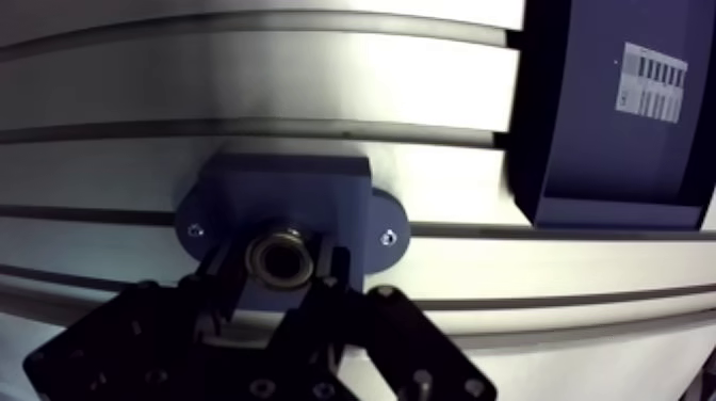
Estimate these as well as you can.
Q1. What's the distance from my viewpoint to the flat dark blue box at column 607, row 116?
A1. about 175 mm

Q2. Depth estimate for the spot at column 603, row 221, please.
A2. about 176 mm

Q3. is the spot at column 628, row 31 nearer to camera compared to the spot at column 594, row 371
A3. yes

